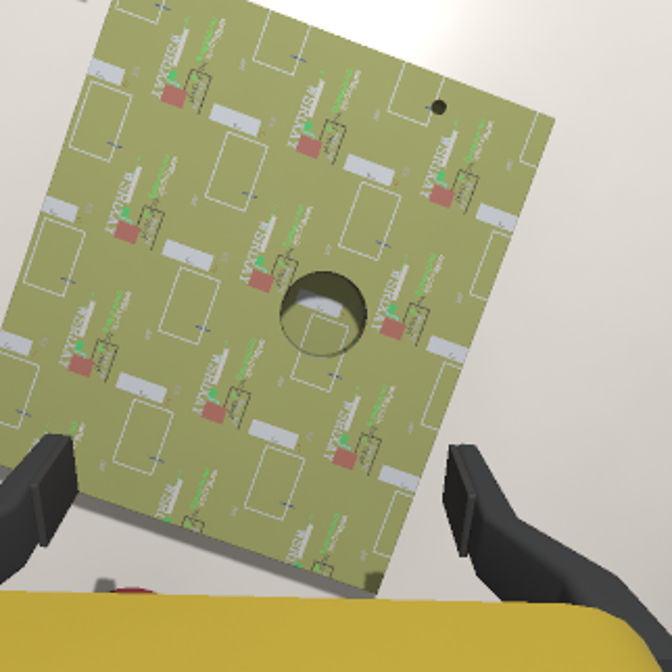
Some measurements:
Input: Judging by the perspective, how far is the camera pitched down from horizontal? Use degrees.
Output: 85
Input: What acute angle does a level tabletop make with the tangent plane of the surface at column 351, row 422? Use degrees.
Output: 0
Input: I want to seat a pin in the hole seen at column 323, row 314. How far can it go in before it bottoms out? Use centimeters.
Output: 2
